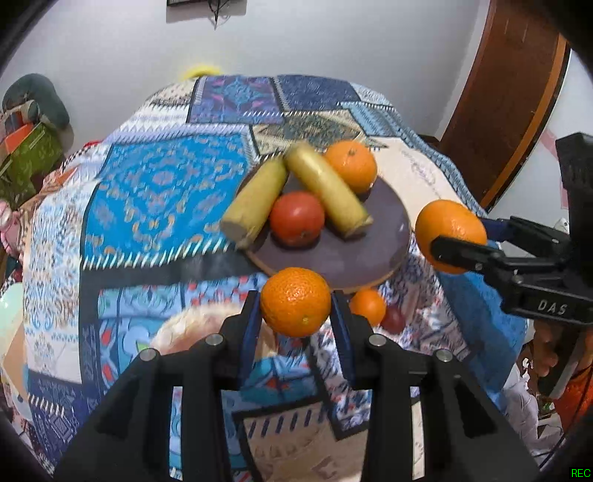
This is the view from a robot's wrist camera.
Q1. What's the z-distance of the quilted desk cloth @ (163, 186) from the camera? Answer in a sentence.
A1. It's 24 centimetres away.

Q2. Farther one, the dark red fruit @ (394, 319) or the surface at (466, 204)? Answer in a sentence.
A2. The surface at (466, 204) is the more distant one.

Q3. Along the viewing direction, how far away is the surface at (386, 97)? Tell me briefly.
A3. 140 centimetres, roughly.

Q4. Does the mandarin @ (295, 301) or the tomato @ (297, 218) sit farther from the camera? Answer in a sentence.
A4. The tomato is further.

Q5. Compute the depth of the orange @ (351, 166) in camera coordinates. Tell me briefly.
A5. Approximately 23 centimetres.

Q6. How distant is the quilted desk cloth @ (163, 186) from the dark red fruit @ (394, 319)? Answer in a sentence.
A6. My estimate is 29 centimetres.

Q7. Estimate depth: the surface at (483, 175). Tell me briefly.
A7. Looks like 139 centimetres.

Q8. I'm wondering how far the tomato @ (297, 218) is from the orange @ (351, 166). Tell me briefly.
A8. Looks like 9 centimetres.

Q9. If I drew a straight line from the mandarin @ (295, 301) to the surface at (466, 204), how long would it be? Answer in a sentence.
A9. My estimate is 40 centimetres.

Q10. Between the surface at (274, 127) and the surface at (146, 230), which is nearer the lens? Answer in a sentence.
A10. I'd say the surface at (146, 230).

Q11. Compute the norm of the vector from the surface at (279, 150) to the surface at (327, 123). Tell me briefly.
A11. ~17 centimetres

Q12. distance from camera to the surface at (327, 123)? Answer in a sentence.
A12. It's about 44 centimetres away.

